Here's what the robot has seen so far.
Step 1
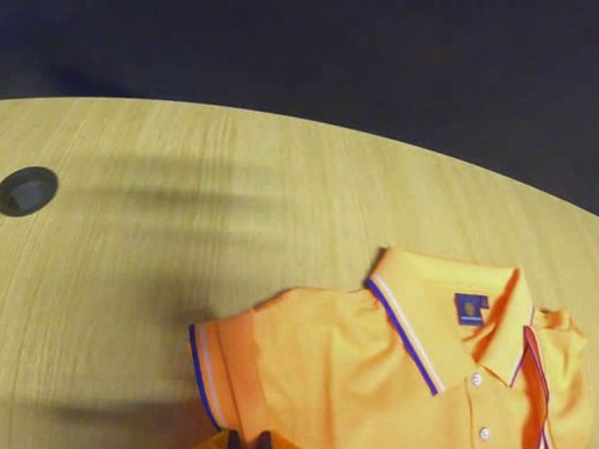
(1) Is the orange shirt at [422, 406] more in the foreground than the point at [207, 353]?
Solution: no
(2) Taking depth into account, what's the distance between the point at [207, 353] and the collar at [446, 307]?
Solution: 0.20 m
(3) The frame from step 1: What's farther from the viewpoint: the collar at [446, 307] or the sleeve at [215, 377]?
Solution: the collar
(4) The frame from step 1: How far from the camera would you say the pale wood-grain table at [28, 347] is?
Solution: 0.17 m
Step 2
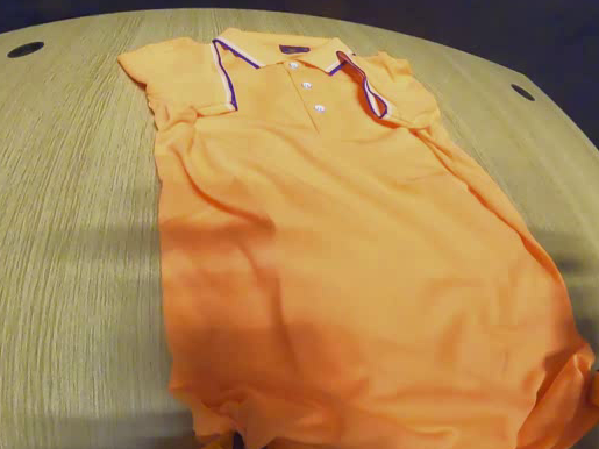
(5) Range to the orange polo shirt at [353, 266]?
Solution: 0.23 m
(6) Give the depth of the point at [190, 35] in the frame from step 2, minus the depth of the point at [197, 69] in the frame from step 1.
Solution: 0.12 m
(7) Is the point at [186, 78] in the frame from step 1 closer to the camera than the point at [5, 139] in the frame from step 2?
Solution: no
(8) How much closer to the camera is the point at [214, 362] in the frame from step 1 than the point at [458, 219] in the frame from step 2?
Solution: 0.12 m
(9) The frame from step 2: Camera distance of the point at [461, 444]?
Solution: 0.17 m
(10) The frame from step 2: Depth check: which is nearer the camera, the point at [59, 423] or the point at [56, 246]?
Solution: the point at [59, 423]
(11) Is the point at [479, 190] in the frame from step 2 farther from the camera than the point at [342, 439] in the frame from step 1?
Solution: yes
